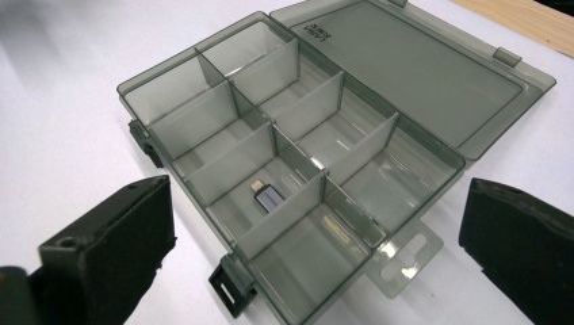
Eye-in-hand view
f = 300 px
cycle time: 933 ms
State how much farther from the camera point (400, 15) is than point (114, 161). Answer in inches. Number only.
2.3

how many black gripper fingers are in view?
Two fingers

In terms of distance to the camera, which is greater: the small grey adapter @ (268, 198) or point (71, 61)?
point (71, 61)

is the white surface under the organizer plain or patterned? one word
Plain

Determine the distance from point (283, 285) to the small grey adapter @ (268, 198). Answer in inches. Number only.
2.2

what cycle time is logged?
The logged cycle time is 933 ms.

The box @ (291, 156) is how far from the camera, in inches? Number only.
7.5

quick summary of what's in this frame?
An open, see-through grey plastic organizer box sits on a white surface between two black gripper fingers, with a small adapter-like item in one compartment.

